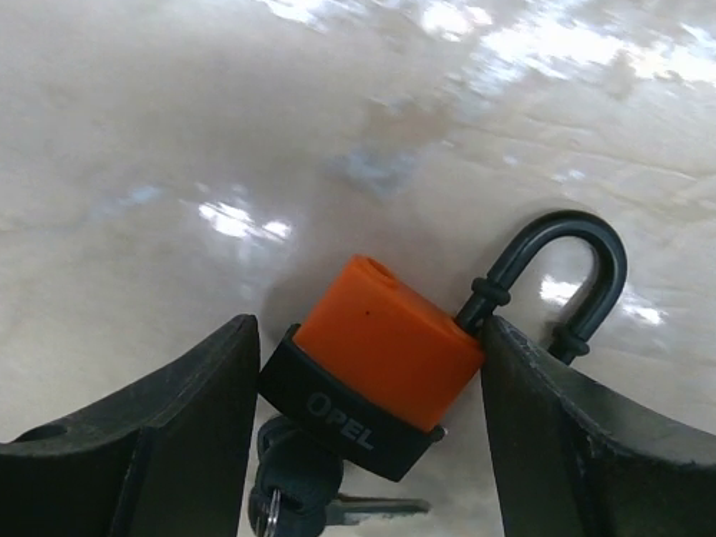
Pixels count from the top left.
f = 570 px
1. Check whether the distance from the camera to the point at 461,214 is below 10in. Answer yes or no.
Yes.
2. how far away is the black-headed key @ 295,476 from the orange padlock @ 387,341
1.8in.
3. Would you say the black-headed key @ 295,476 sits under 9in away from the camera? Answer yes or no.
Yes.
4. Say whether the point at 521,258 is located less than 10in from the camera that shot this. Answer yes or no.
Yes.
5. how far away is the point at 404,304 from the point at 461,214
1.1in.
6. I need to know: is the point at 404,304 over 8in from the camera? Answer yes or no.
No.
